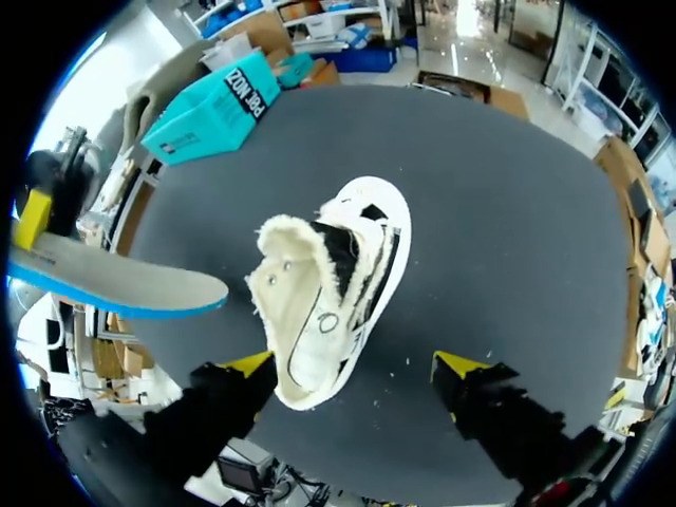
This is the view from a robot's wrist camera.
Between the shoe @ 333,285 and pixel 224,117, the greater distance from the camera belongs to pixel 224,117.
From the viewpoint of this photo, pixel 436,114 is 30 centimetres away.
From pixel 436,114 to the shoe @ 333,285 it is 37 centimetres.
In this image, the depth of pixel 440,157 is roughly 27 centimetres.
